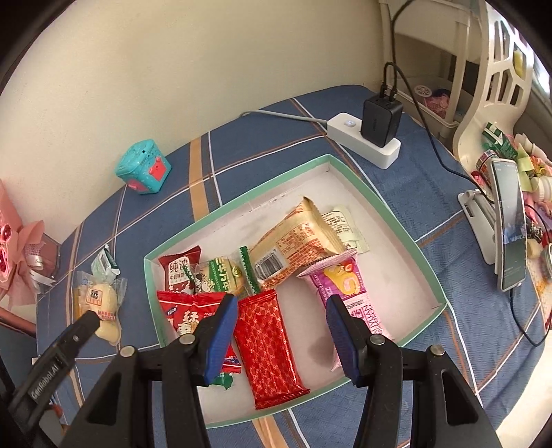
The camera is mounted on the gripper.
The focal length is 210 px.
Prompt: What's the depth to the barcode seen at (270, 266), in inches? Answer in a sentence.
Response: The estimated depth of the barcode seen at (270, 266) from the camera is 7.6 in.

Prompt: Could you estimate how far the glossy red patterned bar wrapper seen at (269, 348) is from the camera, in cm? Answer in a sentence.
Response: The glossy red patterned bar wrapper seen at (269, 348) sits 18.6 cm from the camera.

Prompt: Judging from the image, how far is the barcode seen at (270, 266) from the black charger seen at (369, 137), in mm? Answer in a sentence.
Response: A string stretched from the barcode seen at (270, 266) to the black charger seen at (369, 137) would measure 218 mm.

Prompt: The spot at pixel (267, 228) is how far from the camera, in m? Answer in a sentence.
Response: Measured from the camera, the spot at pixel (267, 228) is 0.257 m away.

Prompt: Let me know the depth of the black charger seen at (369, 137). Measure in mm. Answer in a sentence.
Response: The camera is separated from the black charger seen at (369, 137) by 247 mm.

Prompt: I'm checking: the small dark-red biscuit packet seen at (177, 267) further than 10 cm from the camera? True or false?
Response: True.

